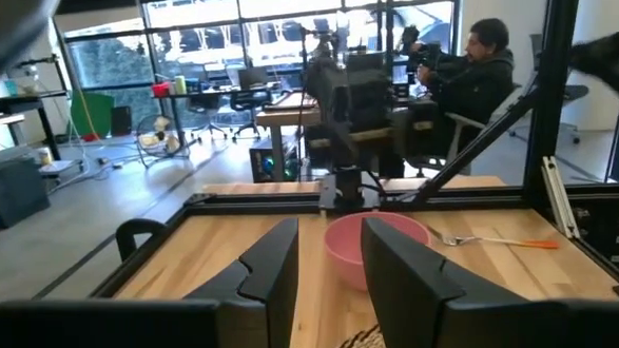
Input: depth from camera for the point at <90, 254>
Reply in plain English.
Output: Looking through the camera, the point at <90, 254> is about 2.27 m away.
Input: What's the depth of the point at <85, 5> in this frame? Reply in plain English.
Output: From the viewpoint of this photo, the point at <85, 5> is 4.26 m away.
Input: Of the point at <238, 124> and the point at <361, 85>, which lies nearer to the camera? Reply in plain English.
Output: Comparing how far the point at <238, 124> and the point at <361, 85> are from the camera, the nearer is the point at <361, 85>.
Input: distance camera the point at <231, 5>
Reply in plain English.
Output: Seen from the camera, the point at <231, 5> lies at a depth of 4.08 m.
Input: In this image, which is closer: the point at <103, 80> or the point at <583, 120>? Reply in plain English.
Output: Of the point at <103, 80> and the point at <583, 120>, the camera is closer to the point at <583, 120>.
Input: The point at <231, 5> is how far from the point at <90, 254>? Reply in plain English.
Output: A string stretched from the point at <90, 254> to the point at <231, 5> would measure 3.20 m.
